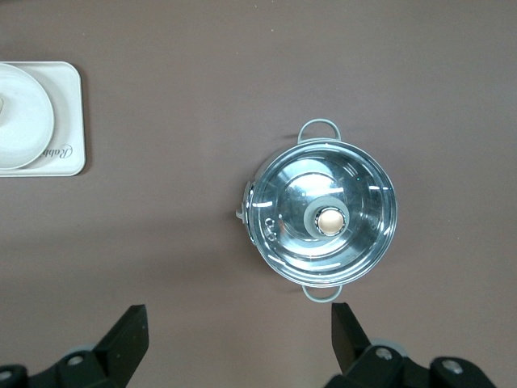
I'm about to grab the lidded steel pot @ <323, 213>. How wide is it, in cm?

About 24.7 centimetres across.

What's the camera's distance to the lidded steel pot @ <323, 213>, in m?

0.457 metres, roughly.

